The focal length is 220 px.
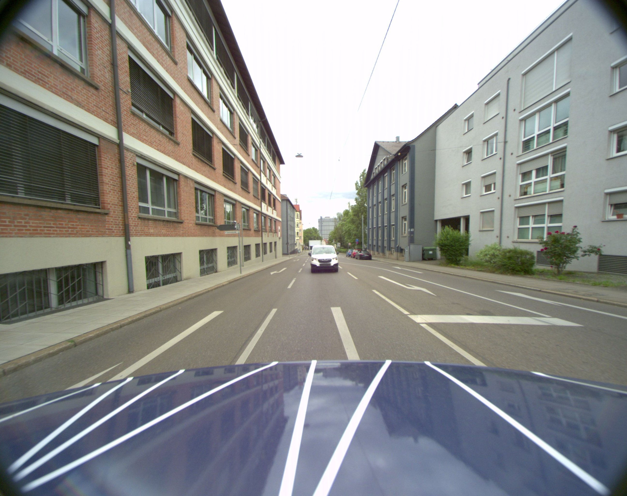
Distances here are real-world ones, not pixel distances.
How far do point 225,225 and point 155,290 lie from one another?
7960 millimetres

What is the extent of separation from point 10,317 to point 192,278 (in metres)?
6.15

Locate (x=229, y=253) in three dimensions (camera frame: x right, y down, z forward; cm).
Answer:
(-658, 22, 1698)

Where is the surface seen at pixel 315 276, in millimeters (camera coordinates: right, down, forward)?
(52, 1557, 12927)

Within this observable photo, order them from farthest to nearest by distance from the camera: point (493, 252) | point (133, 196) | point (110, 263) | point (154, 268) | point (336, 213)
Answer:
1. point (336, 213)
2. point (493, 252)
3. point (154, 268)
4. point (133, 196)
5. point (110, 263)

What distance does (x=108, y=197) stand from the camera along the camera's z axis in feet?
22.5

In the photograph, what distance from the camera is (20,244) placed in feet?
15.8

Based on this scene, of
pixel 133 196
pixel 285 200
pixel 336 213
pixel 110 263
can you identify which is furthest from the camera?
pixel 336 213

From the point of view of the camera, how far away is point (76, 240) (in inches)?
234

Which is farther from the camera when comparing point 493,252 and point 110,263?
point 493,252

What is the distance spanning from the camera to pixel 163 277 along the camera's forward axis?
9644 millimetres

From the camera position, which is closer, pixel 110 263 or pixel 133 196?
pixel 110 263

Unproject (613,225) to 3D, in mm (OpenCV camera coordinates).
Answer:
(13024, -1091, 9590)

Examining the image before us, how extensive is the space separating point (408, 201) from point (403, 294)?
19.9 metres

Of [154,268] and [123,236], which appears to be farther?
[154,268]

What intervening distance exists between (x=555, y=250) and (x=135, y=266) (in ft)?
56.9

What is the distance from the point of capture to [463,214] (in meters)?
19.3

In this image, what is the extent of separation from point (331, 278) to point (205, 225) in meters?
7.89

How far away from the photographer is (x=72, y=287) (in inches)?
233

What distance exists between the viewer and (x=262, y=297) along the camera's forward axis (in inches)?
313

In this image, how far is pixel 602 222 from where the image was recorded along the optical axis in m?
9.98

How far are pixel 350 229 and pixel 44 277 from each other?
2312 inches

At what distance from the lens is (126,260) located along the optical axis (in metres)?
7.37
